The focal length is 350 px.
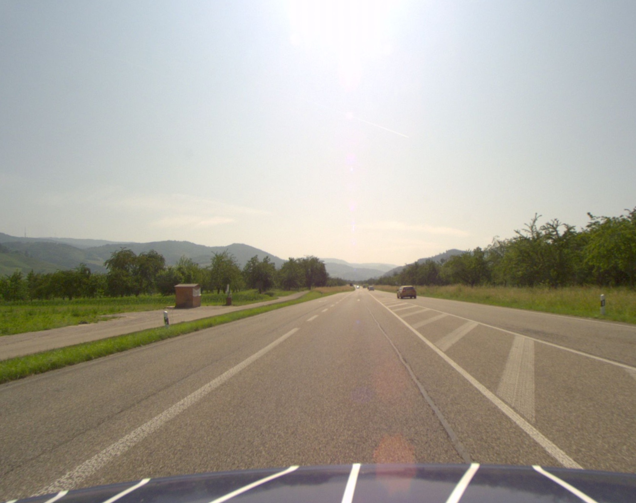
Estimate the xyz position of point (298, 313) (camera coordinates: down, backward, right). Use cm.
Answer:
(397, -2231, -108)

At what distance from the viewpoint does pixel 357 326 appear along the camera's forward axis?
45.9ft

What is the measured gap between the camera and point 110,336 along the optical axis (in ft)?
57.7

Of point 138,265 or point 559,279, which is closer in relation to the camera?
point 559,279

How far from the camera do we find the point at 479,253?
55.8 meters

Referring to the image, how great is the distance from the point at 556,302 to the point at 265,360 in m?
18.7

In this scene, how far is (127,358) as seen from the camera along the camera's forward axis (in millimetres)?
9576

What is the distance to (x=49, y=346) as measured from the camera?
600 inches

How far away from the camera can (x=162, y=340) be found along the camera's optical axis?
11939 mm

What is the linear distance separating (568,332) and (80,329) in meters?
23.7

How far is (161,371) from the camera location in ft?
25.2

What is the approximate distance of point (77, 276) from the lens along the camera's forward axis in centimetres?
7149

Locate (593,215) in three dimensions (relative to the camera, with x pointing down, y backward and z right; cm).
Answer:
(-270, -2419, 2046)

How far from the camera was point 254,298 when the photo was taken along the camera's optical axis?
52.7 metres

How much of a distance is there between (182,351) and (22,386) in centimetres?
356

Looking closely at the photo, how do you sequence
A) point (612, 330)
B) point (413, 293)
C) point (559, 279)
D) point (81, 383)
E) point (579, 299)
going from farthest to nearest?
point (413, 293) → point (559, 279) → point (579, 299) → point (612, 330) → point (81, 383)

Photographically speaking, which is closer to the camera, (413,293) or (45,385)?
(45,385)

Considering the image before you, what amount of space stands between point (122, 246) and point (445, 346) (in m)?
85.7

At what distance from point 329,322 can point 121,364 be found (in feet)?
29.2

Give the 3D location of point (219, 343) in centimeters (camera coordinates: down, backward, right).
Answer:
(290, -1110, -298)

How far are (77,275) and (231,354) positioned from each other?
7535cm

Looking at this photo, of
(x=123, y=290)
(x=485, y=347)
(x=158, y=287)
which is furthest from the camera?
(x=158, y=287)

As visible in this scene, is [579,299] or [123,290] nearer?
[579,299]
